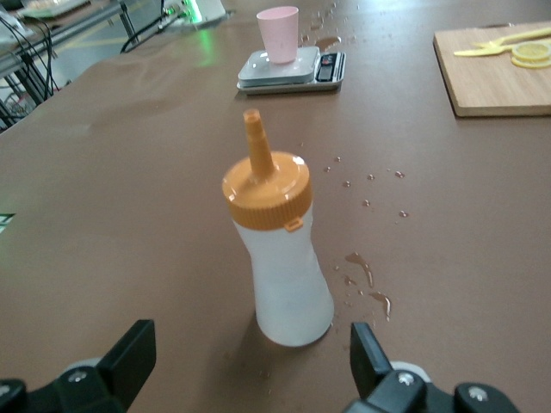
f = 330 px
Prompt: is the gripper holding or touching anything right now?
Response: no, the gripper is open and isn't holding anything.

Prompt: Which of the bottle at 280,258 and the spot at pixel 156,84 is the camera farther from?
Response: spot at pixel 156,84

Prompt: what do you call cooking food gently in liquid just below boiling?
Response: simmering

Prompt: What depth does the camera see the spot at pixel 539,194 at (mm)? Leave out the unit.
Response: 361

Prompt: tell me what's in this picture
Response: a white squeeze bottle with an orange lid is on a brown table with spilled drops beside it, a pink cup on a small scale behind it, a wooden board with yellow items to the right, and two black gripper fingers at the bottom.

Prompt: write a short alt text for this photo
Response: a squeeze bottle with an orange cap stands on a brown table near some drops of liquid.

